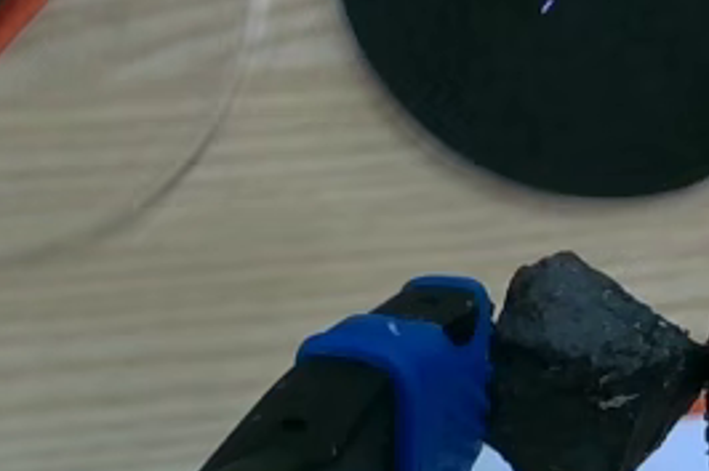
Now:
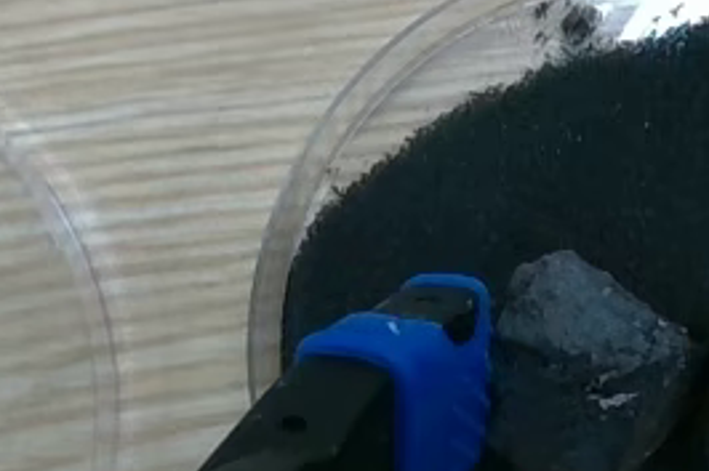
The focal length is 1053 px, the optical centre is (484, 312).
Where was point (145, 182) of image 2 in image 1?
out of view
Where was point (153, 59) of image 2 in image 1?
out of view
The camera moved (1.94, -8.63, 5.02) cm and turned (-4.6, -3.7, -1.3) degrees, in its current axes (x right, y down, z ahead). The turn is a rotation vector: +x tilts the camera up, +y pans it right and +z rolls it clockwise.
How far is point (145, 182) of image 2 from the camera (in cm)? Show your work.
Match in image 1: out of view, so can't triangulate
Depth ≈ 13.4 cm
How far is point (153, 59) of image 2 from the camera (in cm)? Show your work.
Match in image 1: out of view, so can't triangulate
Depth ≈ 13.4 cm
